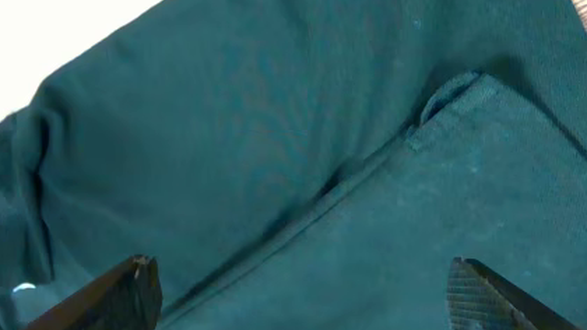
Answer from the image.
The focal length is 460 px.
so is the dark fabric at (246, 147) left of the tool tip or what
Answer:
yes
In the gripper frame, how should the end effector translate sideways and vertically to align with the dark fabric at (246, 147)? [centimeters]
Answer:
Left by 3.5 centimeters / down by 6.2 centimeters.
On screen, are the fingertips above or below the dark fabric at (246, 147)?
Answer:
Below.
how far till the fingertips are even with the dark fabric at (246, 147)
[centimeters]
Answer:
Approximately 16.8 centimeters.
